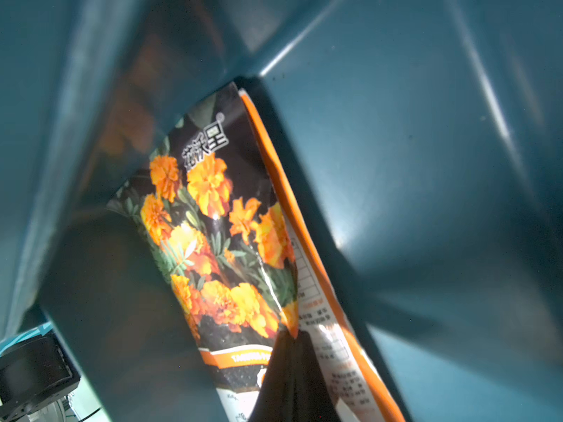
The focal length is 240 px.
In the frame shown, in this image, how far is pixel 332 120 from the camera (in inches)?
3.01

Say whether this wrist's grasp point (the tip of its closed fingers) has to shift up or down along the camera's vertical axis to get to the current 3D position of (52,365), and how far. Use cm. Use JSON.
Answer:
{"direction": "down", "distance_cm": 15.9}

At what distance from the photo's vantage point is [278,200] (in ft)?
0.313

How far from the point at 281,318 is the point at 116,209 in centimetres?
10.4

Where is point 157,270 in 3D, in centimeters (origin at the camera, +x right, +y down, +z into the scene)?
(-7.2, 3.3, 14.3)

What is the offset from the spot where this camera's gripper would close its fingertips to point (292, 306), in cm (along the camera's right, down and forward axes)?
(0.0, -1.3, 0.0)

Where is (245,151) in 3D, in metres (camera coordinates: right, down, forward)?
(-0.014, -0.022, 0.092)

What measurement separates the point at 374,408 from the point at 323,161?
0.105 metres

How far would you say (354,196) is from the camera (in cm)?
8.4

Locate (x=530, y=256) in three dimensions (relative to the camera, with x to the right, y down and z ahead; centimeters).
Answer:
(7.2, 1.2, 6.6)

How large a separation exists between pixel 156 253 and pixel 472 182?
14.1 cm

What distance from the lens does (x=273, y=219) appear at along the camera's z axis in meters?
0.094

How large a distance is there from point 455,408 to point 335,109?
0.405 feet

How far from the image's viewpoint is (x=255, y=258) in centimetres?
10.1

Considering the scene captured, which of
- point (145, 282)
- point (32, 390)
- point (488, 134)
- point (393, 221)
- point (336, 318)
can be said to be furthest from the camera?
point (32, 390)

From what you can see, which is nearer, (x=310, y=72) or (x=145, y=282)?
(x=310, y=72)

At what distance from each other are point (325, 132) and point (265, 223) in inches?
1.56

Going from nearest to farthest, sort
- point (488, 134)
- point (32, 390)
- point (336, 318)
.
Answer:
point (488, 134), point (336, 318), point (32, 390)

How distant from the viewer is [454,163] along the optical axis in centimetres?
6.4

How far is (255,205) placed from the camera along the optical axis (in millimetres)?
94

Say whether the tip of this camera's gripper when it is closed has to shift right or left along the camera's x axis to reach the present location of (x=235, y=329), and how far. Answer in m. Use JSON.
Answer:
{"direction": "left", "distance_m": 0.027}

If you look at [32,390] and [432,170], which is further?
[32,390]

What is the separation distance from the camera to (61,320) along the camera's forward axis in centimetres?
11.7

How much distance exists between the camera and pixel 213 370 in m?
0.139

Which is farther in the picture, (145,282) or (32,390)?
(32,390)

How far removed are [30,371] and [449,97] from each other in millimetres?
533

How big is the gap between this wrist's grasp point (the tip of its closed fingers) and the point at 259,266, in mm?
31
